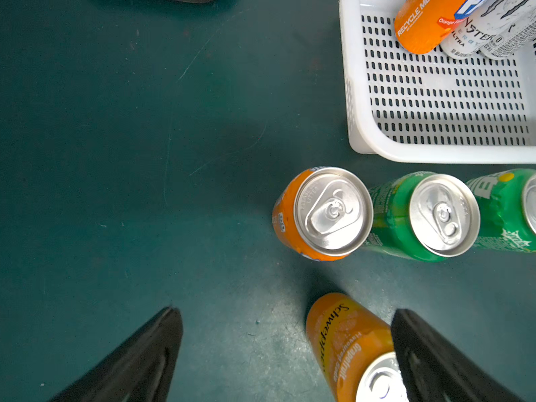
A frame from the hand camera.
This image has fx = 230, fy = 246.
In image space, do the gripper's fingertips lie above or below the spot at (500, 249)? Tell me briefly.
In the shot, the gripper's fingertips are below the spot at (500, 249).

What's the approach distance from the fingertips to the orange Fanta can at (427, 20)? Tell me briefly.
25.1 centimetres in the pointing direction.

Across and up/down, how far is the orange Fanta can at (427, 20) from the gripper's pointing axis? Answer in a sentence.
Move 16.1 centimetres to the right and 13.9 centimetres up.

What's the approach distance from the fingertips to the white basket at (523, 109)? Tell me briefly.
26.4 centimetres in the pointing direction.

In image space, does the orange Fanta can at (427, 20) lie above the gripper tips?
Yes.

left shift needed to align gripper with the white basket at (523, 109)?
No.

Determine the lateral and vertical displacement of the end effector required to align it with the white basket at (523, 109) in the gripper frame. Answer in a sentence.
To center the white basket at (523, 109) on the tool axis, the gripper moves 32.8 centimetres to the right and 4.6 centimetres up.

